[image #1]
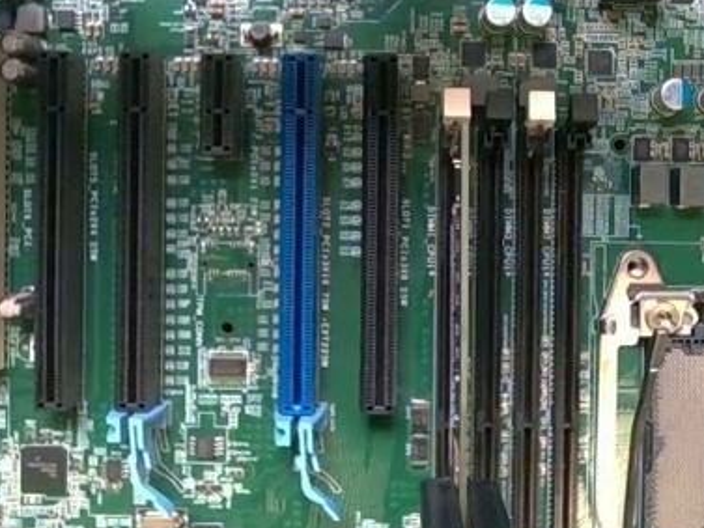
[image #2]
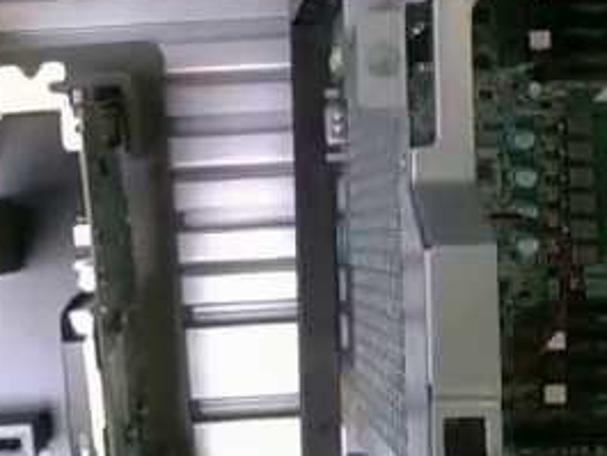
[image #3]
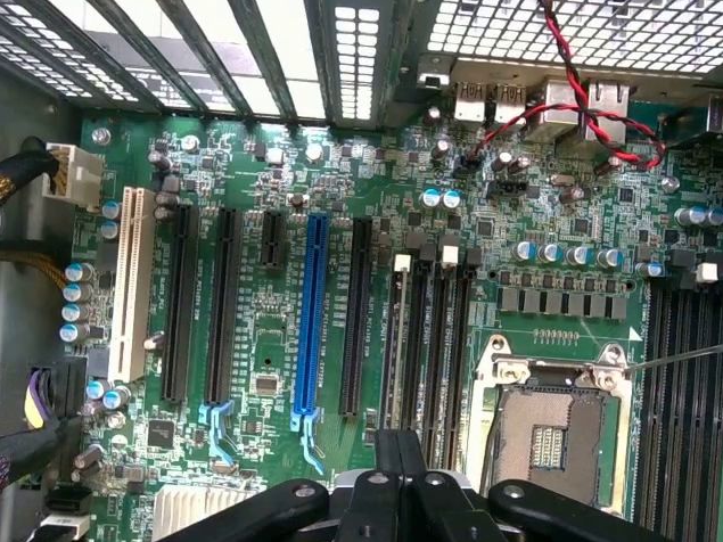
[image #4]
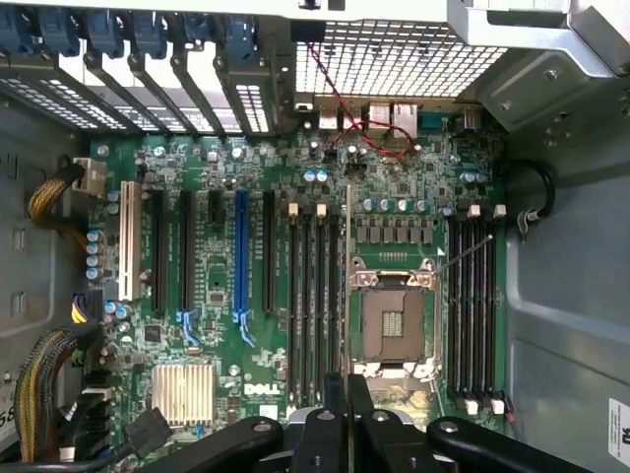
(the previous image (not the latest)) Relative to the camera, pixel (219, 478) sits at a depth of 21 centimetres.
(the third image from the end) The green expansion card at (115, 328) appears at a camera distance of 30 centimetres.
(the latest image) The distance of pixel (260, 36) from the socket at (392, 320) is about 22 centimetres.
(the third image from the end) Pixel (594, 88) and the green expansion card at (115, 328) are 21 centimetres apart.
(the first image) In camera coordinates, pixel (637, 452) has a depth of 19 centimetres.
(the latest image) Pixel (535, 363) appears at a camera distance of 27 centimetres.
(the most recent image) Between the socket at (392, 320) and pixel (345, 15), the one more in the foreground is pixel (345, 15).
